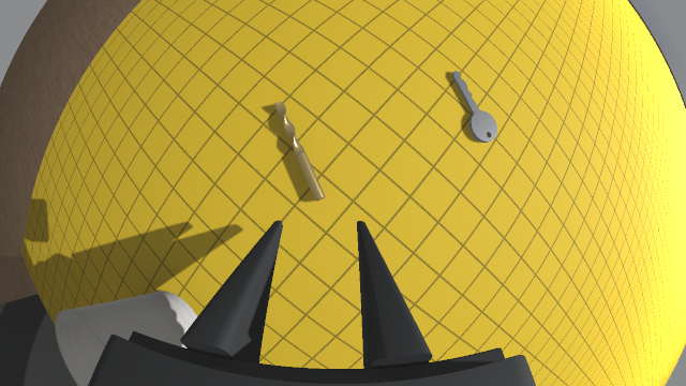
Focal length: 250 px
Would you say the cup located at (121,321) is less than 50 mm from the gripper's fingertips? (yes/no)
no

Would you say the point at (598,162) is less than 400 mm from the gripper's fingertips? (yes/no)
yes

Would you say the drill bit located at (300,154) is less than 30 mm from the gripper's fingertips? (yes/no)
no

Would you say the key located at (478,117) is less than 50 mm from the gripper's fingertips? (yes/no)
no

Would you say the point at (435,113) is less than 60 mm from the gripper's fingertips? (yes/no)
no

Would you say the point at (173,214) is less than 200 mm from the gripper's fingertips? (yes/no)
yes

